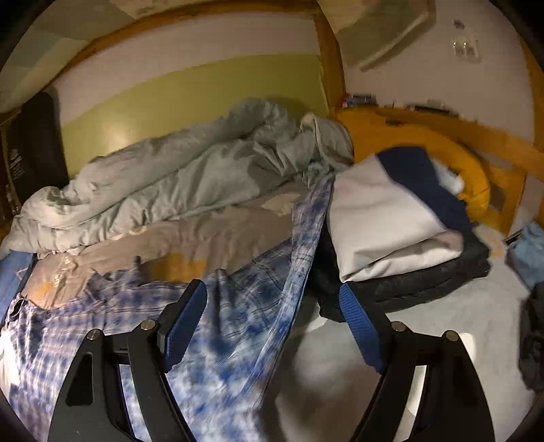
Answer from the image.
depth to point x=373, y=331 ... 69 mm
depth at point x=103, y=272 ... 423 mm
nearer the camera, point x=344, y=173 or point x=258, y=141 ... Point x=344, y=173
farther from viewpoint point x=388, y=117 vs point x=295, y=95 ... Point x=295, y=95
